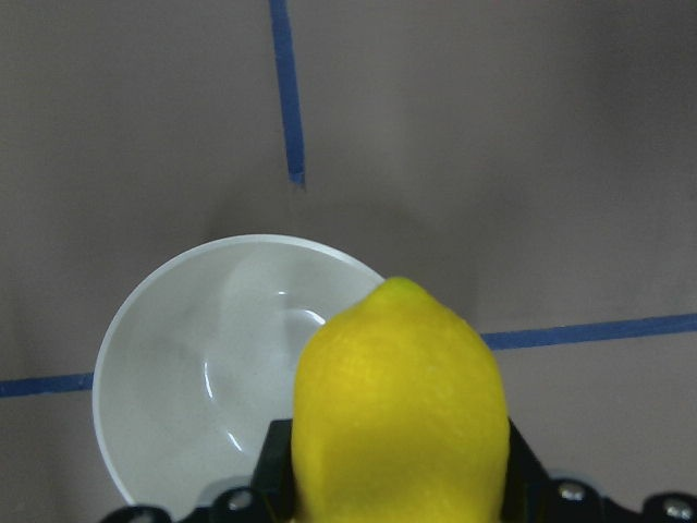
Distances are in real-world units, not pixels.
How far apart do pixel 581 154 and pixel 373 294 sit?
0.179 meters

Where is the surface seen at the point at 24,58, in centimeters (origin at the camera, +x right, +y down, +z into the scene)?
(-17.7, -11.0, 27.2)

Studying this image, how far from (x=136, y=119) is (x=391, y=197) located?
5.67 inches

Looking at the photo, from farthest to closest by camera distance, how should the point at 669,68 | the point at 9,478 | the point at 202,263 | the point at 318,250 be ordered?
the point at 9,478 → the point at 669,68 → the point at 202,263 → the point at 318,250

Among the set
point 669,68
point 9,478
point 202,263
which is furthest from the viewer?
point 9,478

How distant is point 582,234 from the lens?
271mm

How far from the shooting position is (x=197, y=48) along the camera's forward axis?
0.268 metres

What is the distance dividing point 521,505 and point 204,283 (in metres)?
0.177

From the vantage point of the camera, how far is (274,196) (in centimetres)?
27.5

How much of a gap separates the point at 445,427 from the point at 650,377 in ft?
0.705

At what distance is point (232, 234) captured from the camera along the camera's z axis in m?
0.280

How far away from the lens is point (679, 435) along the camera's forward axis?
0.922 ft

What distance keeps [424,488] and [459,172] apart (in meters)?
0.188

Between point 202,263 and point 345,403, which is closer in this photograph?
point 345,403

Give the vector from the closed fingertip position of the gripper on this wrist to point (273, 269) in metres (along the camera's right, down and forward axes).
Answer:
(-0.051, -0.053, 0.101)

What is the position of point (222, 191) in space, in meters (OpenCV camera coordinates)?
(-0.070, -0.038, 0.276)

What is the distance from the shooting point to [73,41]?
0.270m

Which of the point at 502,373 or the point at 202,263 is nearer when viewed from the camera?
the point at 202,263

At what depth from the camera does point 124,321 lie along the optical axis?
8.61 inches

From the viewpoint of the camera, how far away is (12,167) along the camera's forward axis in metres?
0.279

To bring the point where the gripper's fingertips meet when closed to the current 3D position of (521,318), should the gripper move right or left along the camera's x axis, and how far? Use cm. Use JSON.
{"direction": "right", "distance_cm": 8.1}

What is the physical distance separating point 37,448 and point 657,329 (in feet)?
1.182

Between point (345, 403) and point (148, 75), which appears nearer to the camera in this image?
point (345, 403)

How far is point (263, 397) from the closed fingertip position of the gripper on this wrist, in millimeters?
143

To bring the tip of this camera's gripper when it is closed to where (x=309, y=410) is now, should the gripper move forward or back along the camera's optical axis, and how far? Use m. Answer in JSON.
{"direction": "back", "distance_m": 0.032}

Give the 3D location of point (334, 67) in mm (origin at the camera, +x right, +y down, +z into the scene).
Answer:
(-8, -102, 266)

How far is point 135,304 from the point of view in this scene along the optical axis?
0.217m
